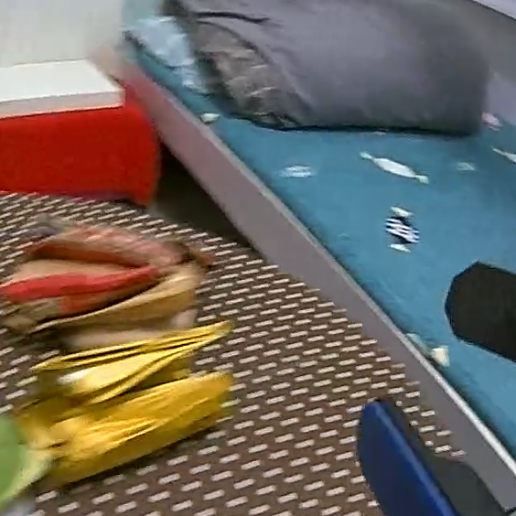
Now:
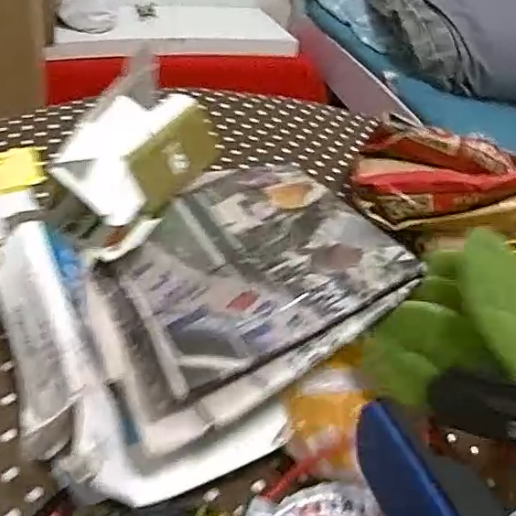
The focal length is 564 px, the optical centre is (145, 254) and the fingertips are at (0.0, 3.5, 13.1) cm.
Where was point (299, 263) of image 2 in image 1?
out of view
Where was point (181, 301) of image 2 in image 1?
out of view
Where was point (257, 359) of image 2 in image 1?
out of view
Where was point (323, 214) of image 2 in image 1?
out of view
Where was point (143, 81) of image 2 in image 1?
out of view
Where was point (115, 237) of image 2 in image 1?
out of view
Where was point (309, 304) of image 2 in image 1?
out of view
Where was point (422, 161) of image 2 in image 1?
[74, 259]
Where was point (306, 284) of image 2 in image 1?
out of view
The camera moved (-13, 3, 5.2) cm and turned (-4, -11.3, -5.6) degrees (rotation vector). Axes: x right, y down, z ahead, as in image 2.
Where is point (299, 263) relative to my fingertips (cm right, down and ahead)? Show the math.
Match in image 1: out of view, so can't triangulate
Depth by eye ≈ 18.6 cm
Right of the camera = (x − centre x) × depth ÷ focal length = (299 − 145) × 18.6 ÷ 564 = 5.1 cm
Down from the camera = (y − centre y) × depth ÷ focal length = (263 − 254) × 18.6 ÷ 564 = 0.3 cm
From the fingertips = (right, down, depth) − fingertips = (5.1, 0.3, 18.6) − (0.0, 3.5, 13.1) = (5.1, -3.2, 5.5) cm
Would the fingertips close on that exact spot? no
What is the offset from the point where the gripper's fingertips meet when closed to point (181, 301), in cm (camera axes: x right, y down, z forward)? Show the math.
Match in image 1: out of view, so can't triangulate
Depth by eye ≈ 19.2 cm
Right of the camera = (x − centre x) × depth ÷ focal length = (181 − 145) × 19.2 ÷ 564 = 1.2 cm
Down from the camera = (y − centre y) × depth ÷ focal length = (301 − 254) × 19.2 ÷ 564 = 1.6 cm
From the fingertips = (right, down, depth) − fingertips = (1.2, 1.6, 19.2) − (0.0, 3.5, 13.1) = (1.2, -1.9, 6.1) cm
Would the fingertips close on that exact spot? no
